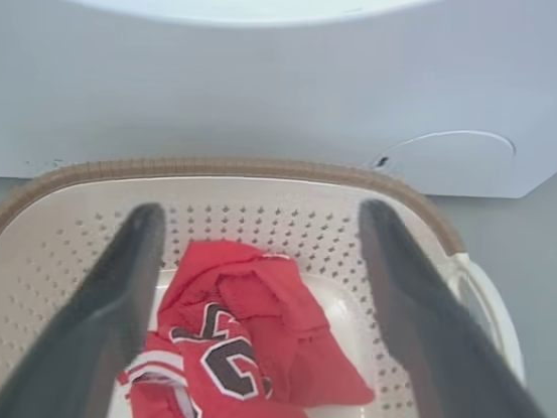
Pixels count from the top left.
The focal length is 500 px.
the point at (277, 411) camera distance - 30.9 cm
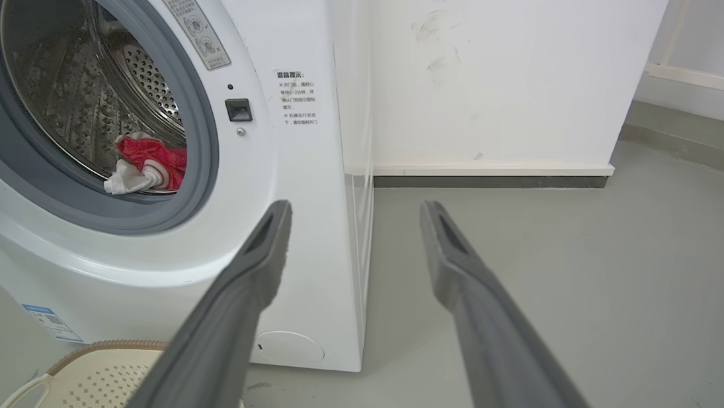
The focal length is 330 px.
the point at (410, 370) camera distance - 57.8 cm
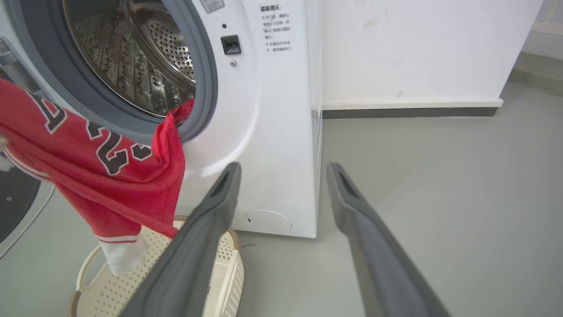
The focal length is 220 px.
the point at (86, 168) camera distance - 25.7 cm
